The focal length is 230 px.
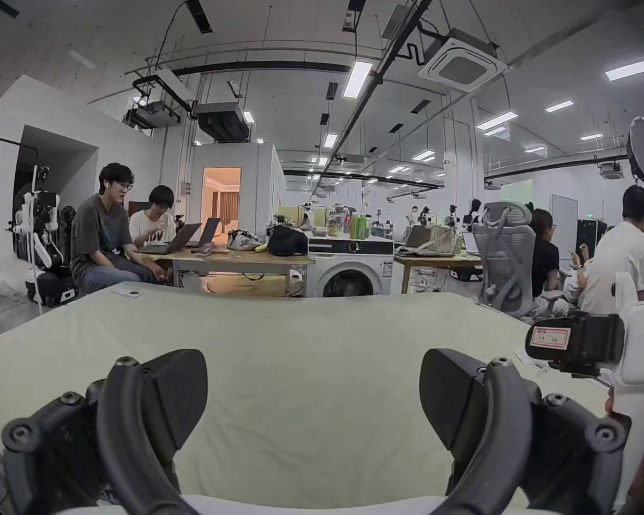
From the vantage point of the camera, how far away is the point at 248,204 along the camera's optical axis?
6.032 m

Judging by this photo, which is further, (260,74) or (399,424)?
(260,74)

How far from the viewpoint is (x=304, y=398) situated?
450 mm

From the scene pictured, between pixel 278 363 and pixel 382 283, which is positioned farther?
pixel 382 283

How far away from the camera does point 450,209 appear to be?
16.505 feet

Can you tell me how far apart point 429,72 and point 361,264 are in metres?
3.210

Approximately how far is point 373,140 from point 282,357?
30.757 ft

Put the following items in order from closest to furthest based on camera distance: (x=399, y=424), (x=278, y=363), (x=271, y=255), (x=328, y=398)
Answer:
(x=399, y=424)
(x=328, y=398)
(x=278, y=363)
(x=271, y=255)

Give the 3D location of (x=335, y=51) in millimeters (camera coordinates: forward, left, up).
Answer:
(3213, -305, 3819)

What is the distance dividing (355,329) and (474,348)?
0.434m

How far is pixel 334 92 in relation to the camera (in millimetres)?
6137

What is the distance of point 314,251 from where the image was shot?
4.841ft

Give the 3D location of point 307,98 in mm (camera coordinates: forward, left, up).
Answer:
(6375, 434, 5135)

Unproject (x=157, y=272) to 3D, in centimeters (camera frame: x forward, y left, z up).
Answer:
(128.8, 107.5, -11.4)

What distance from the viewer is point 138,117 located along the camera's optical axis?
367.6 centimetres

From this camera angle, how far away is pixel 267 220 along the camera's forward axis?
622.9cm

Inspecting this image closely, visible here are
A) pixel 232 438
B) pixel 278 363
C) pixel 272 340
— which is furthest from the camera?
pixel 272 340

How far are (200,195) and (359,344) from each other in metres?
6.407

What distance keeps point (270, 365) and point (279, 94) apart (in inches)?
308.69

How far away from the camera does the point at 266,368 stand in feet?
1.797

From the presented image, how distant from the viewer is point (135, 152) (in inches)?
156.29

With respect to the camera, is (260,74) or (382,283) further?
(260,74)

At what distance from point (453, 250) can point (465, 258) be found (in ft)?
0.423
